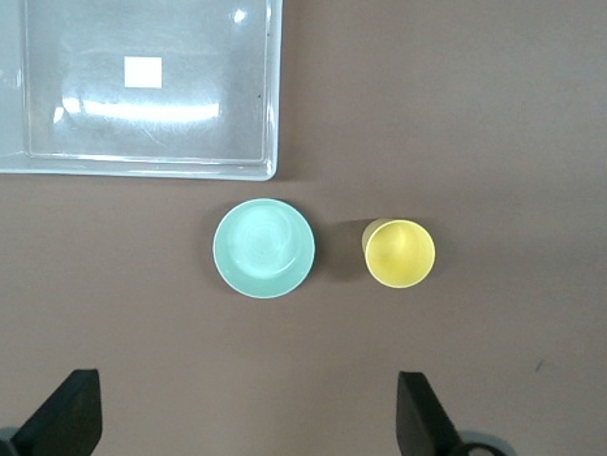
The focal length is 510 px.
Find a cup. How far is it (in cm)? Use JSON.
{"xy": [399, 250], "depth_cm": 60.6}
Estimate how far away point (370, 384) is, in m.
0.666
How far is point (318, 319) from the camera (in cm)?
65.3
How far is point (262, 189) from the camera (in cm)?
62.9
